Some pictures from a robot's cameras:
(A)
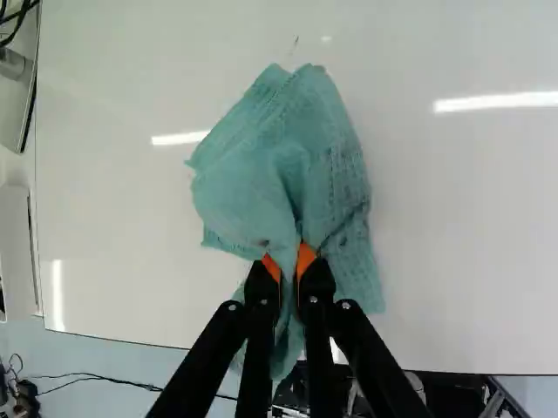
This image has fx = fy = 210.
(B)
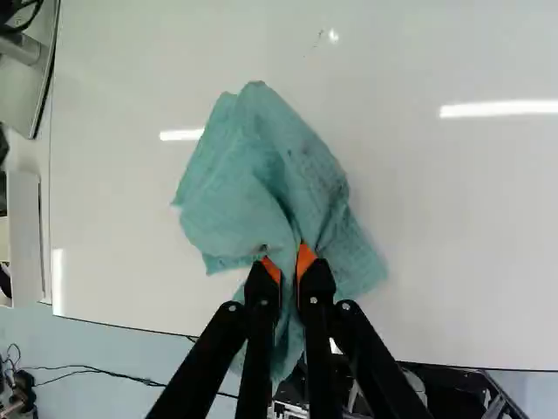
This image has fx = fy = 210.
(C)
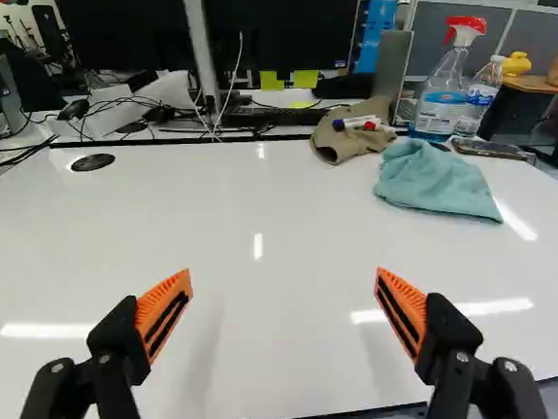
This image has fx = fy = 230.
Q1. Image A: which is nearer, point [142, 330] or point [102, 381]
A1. point [142, 330]

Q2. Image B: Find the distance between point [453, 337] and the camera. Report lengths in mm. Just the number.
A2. 183

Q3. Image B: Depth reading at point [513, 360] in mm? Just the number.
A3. 172

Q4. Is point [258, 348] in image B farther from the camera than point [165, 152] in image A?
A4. No.

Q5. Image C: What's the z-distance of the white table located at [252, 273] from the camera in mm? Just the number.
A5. 289

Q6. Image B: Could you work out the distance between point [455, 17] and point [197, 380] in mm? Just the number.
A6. 335

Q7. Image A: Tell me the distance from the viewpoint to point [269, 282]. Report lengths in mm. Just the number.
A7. 125

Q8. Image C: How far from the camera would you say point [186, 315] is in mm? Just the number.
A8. 243

